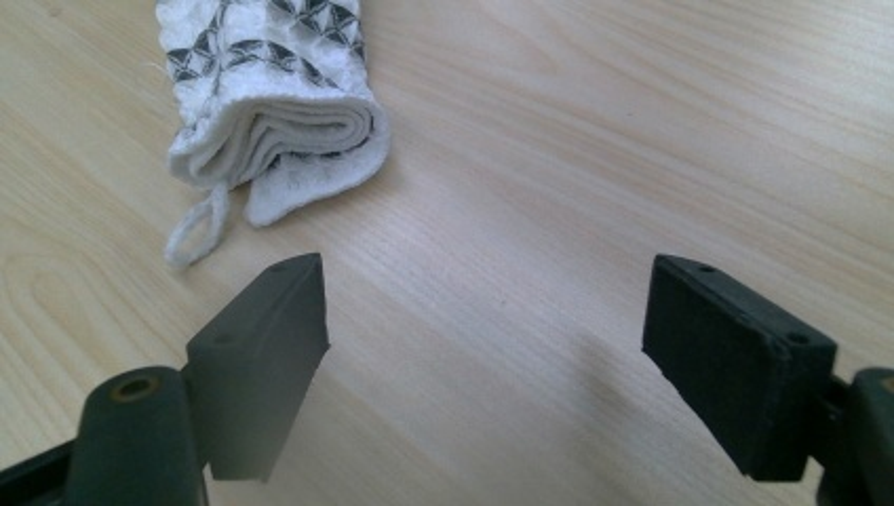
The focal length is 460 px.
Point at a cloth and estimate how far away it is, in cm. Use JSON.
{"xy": [287, 131], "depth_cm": 13.7}
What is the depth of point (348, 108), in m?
0.14
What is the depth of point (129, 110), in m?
0.18
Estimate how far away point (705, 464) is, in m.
0.11
